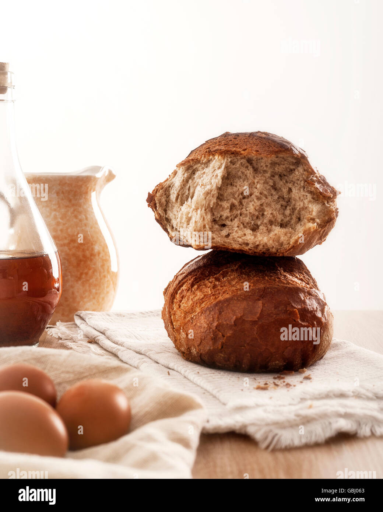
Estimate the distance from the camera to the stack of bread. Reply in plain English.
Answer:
It's roughly 71.5 cm from the lens.
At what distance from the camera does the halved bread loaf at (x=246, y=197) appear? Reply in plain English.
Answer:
I'd say 68.3 cm.
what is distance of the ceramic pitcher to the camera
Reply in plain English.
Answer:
86.7 cm, roughly.
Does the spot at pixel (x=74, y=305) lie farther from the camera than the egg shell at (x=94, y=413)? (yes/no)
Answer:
Yes.
